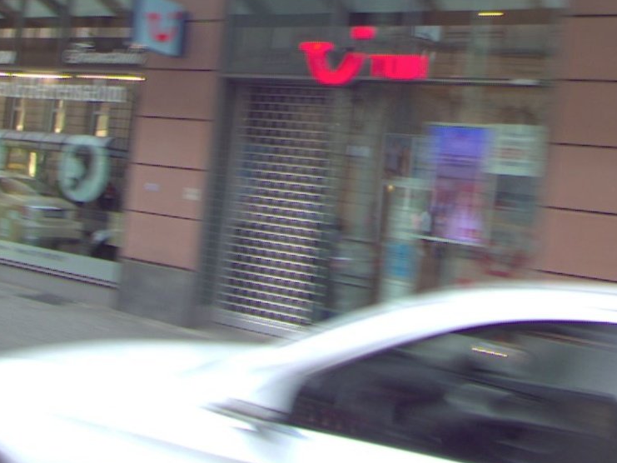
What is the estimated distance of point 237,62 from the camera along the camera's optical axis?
26.7 feet

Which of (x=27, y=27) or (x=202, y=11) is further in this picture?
(x=27, y=27)

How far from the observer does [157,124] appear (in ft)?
28.2

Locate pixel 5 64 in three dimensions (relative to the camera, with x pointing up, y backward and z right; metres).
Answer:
(1.94, -9.98, -3.66)

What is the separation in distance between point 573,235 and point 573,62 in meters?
1.29

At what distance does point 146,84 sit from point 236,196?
1.50 m

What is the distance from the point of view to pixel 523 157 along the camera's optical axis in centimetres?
660

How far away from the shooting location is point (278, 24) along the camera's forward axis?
311 inches

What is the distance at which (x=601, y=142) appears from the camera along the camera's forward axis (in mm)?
6207

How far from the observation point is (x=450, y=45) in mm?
9062

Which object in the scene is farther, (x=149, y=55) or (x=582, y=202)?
(x=149, y=55)

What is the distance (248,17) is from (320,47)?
1.08 metres

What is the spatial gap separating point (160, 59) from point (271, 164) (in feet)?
5.23

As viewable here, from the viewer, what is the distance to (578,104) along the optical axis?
6.32 m

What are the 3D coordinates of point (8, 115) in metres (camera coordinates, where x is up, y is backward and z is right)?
(2.04, -15.00, -5.45)

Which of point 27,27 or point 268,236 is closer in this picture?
point 268,236

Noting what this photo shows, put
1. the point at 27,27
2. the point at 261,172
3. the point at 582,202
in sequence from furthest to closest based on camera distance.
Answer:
the point at 27,27 → the point at 261,172 → the point at 582,202

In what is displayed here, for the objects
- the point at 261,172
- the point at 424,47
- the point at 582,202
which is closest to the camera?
the point at 582,202

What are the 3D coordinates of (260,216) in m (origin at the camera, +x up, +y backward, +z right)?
(0.15, -8.34, -0.48)

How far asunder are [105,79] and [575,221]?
5.41m

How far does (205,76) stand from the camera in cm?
828

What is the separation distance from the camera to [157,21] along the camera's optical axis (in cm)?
800

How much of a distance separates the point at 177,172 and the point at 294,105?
1383 millimetres
